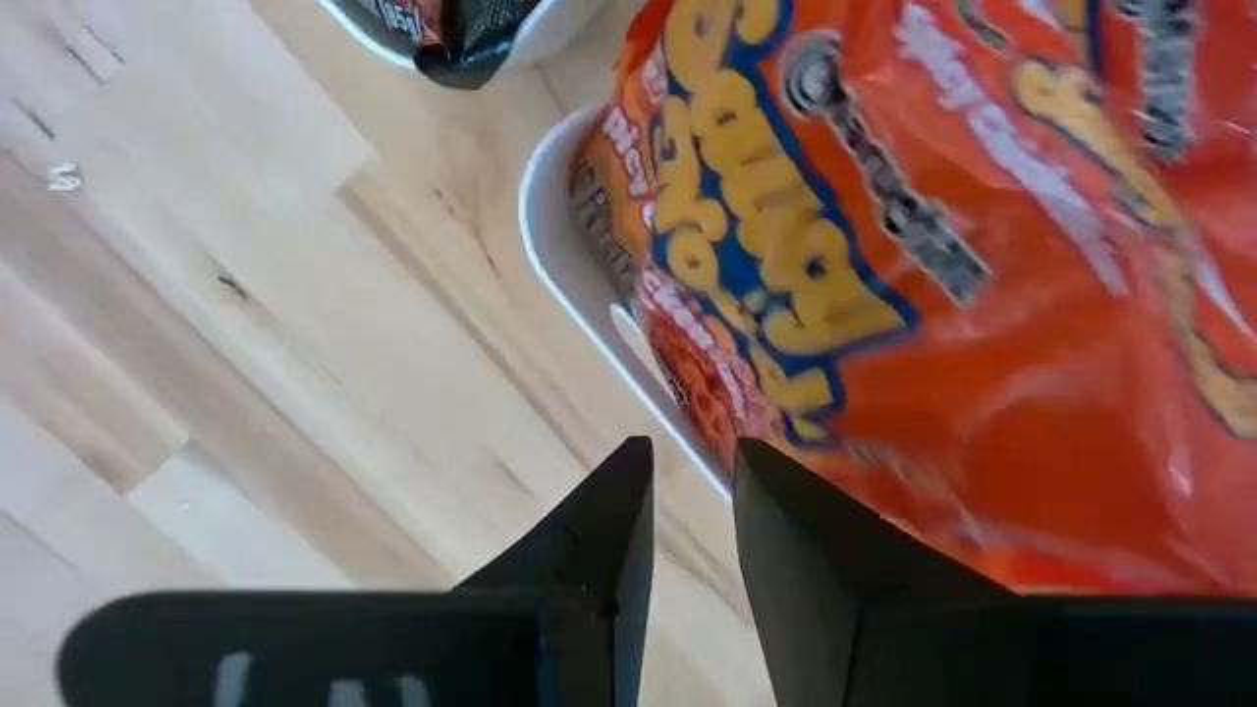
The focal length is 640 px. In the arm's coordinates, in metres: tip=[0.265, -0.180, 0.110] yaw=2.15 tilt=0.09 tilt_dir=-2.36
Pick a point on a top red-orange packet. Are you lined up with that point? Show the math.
Top red-orange packet: pixel (766, 374)
Going straight down, the gripper lands at: (677, 315)
Gap right in the image ≈ 0.010 m
Gap up in the image ≈ 0.016 m, ignoring height (the point only appears below the landing spot because of the viewpoint)
Image right, in the arm's axes = (cos(yaw), sin(yaw)) = (cos(2.15), sin(2.15)) = (-0.547, 0.837)
Image up, in the arm's axes = (-sin(yaw), cos(yaw)) = (-0.837, -0.547)
Move = gap right × image right + gap up × image up = 0.010 × (-0.547, 0.837) + 0.016 × (-0.837, -0.547) = (-0.019, 0.000) m
Target = tip + move = (0.265, -0.180) + (-0.019, 0.000) = (0.246, -0.180) m
Distance to move = √((-0.019)² + 0.000²) = 0.019 m
Lined up (within 0.02 m)? 0.019 < 0.02, so yes
